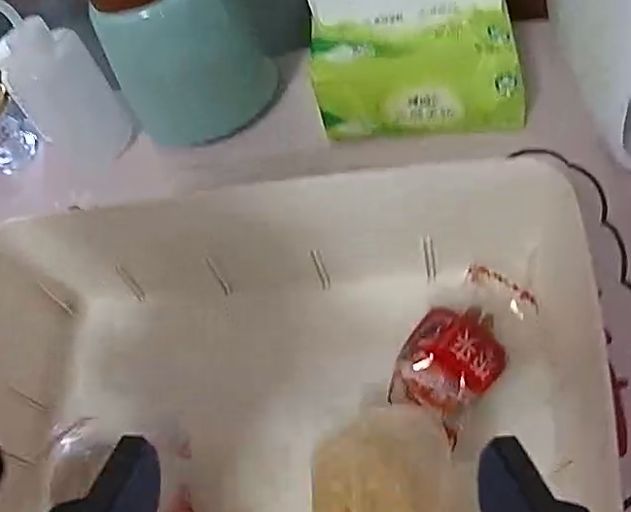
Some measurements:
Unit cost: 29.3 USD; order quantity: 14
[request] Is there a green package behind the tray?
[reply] Yes, there is.
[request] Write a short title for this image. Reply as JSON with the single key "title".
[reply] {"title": "Gripper Above a Tray of Wrapped Items"}
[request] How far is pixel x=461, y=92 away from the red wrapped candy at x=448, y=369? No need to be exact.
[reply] 17 centimetres
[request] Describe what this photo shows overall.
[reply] A shallow cream-colored tray sits on a pale surface, holding a few wrapped items, including one in a shiny red wrapper and one in a clear, yellowish packet. Behind the tray are a pale teal container, a translucent white bottle and a bright green package. Two dark gripper tips show at the bottom edge.
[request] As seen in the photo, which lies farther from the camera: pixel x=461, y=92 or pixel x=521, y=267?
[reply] Pixel x=461, y=92
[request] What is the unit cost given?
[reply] The unit cost is 29.3 USD.
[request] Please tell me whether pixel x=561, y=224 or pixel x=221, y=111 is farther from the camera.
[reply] Pixel x=221, y=111
